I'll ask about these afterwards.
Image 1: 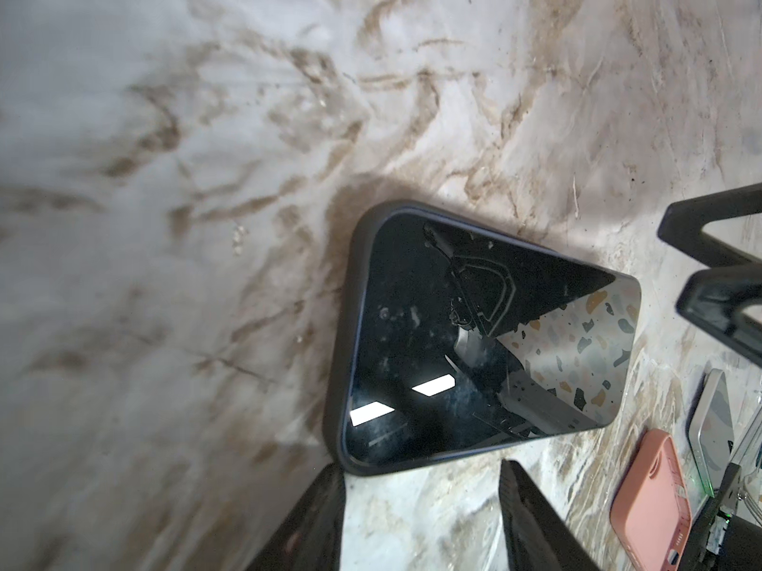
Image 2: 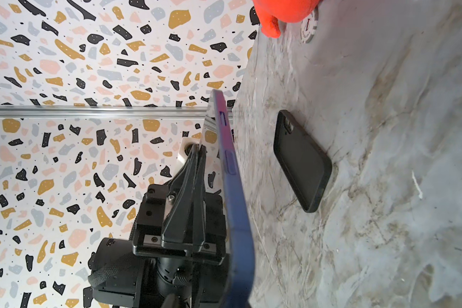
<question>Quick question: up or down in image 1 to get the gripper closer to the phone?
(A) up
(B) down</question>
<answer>A</answer>
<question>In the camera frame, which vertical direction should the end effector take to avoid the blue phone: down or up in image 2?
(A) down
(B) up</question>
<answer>A</answer>
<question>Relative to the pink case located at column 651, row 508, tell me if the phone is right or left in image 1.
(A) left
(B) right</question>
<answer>A</answer>
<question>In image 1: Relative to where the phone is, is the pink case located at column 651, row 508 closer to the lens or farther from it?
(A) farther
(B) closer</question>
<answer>A</answer>
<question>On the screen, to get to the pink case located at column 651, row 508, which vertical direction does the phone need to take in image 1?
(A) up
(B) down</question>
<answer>B</answer>
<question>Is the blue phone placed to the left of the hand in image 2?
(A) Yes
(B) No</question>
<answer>B</answer>
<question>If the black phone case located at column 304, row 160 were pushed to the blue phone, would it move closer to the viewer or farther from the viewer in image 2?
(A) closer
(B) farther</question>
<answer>A</answer>
